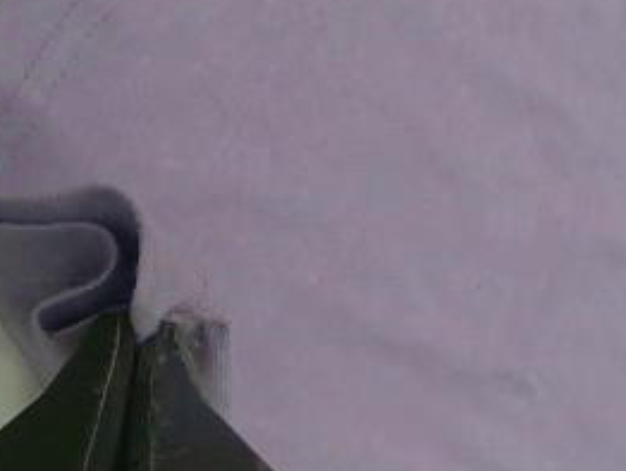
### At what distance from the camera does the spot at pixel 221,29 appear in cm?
Around 19.5cm.

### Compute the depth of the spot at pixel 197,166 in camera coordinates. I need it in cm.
Around 19.8cm.

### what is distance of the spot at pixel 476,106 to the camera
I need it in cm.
Around 26.3cm.

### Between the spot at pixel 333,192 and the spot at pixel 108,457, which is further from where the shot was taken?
The spot at pixel 333,192.

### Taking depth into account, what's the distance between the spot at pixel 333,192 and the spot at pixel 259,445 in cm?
Around 6.4cm.

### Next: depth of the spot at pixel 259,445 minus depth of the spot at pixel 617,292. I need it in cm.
Around -11.6cm.

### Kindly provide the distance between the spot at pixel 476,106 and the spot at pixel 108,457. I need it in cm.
Around 19.4cm.

